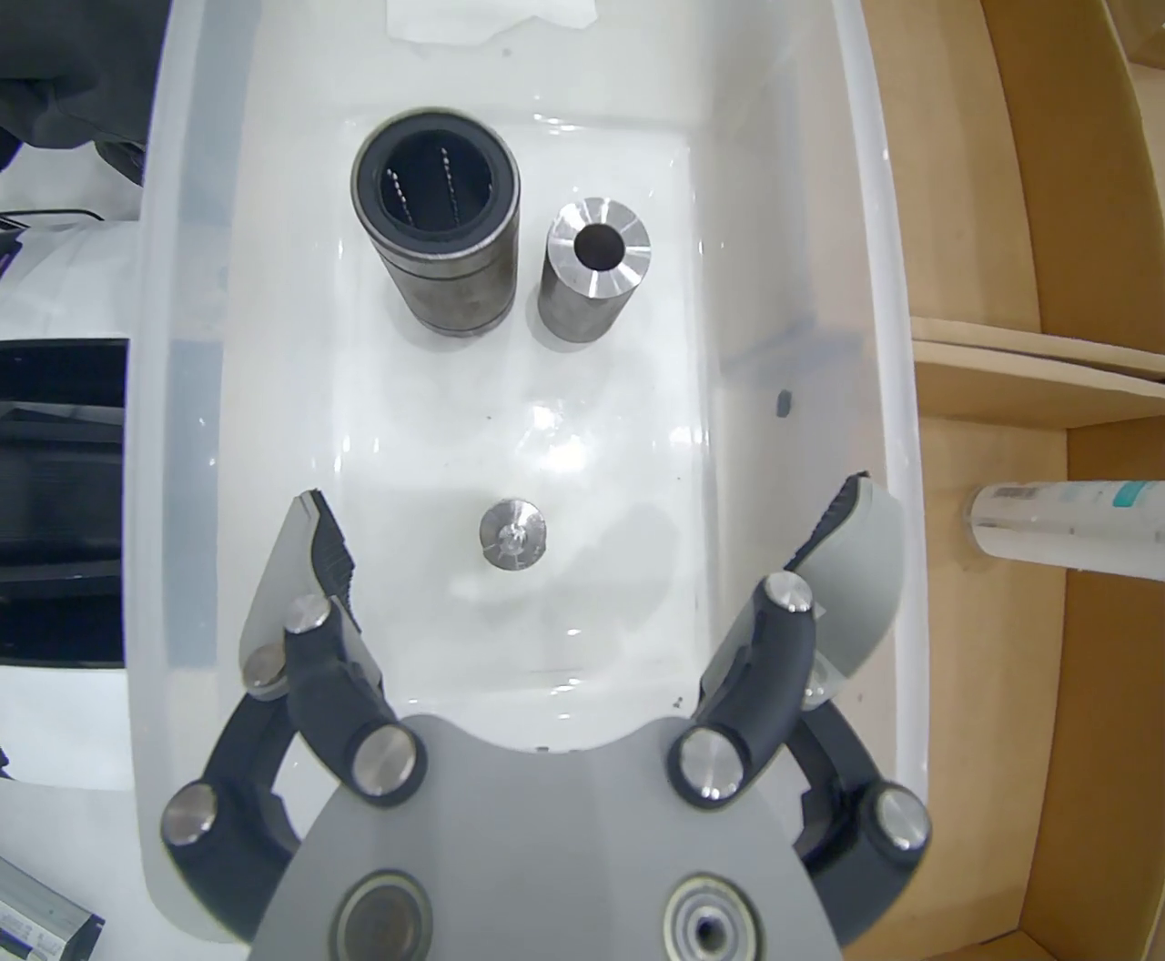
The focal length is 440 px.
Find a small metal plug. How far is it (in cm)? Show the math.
Pixel: (514, 536)
Edges: (512, 499), (512, 571)
Size in the image = 571 - 499 = 72 px
True size ≈ 2.5 cm
Depth = focal length * true size / size in the image = 440 * 2.5 / 72 = 15.3 cm
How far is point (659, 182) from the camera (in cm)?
21.5
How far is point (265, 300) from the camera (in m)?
0.19
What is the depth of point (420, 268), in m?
0.14
